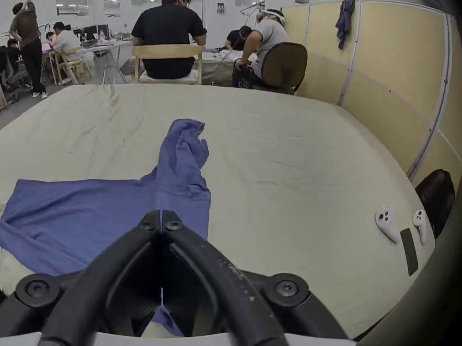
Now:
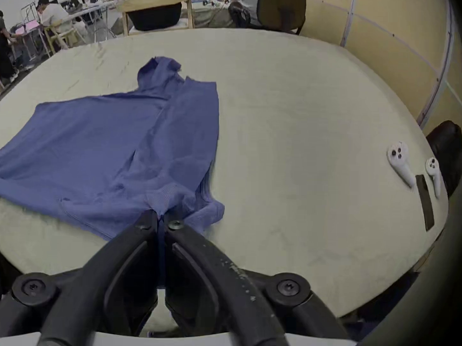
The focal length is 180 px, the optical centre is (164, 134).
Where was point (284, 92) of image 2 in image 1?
[288, 166]
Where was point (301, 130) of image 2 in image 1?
[301, 205]
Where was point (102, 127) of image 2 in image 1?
[120, 190]
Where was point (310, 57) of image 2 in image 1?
[311, 124]
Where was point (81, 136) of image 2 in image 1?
[98, 196]
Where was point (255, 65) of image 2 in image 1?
[263, 135]
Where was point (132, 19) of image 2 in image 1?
[145, 65]
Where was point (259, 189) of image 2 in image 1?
[264, 261]
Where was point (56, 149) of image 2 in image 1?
[71, 204]
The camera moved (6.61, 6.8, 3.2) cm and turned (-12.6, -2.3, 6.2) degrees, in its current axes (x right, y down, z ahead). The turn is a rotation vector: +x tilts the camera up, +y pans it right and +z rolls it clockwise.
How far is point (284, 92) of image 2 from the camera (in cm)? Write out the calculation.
Same point in image 1: (288, 166)
Lens distortion: too large to triangulate
Estimated depth: about 39.7 cm
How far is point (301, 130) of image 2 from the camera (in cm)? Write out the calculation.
Same point in image 1: (301, 205)
Lens distortion: too large to triangulate
Estimated depth: about 30.7 cm
